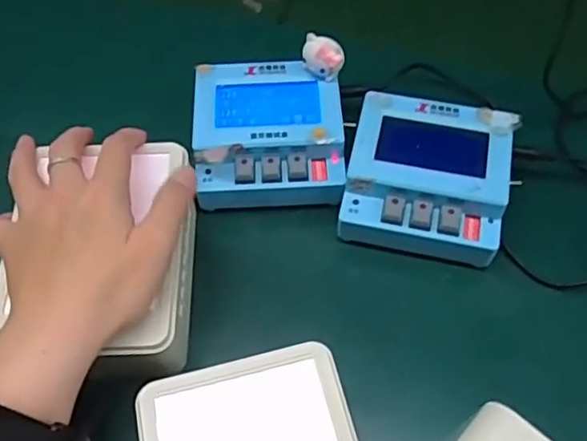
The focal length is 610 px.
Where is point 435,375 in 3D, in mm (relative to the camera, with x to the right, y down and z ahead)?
(88, 96, 376)

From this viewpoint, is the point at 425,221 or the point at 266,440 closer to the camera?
the point at 266,440

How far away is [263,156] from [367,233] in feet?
0.28

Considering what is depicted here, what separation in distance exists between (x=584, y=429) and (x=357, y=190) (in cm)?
19.4

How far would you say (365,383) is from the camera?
373mm

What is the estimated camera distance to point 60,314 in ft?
0.94

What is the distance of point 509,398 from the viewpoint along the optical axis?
367mm

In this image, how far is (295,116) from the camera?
41.5 centimetres

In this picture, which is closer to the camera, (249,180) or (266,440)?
(266,440)

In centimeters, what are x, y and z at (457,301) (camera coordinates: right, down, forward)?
(10.5, 5.2, 39.0)

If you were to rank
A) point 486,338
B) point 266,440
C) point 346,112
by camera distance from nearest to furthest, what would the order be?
point 266,440
point 486,338
point 346,112

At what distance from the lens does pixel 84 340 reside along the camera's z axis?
29.1cm

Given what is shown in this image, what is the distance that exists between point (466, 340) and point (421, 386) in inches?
1.61

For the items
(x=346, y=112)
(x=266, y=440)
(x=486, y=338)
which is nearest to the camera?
(x=266, y=440)

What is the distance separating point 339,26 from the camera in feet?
1.84

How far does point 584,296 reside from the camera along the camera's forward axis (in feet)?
1.23

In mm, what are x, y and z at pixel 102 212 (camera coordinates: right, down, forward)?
(-102, -5, 325)

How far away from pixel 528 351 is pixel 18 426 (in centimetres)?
28.7

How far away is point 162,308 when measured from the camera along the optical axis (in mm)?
332

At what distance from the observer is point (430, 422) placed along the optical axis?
1.192 ft

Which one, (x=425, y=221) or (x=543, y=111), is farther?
(x=543, y=111)

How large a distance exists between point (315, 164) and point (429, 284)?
0.11 m

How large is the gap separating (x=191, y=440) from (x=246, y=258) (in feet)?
0.45
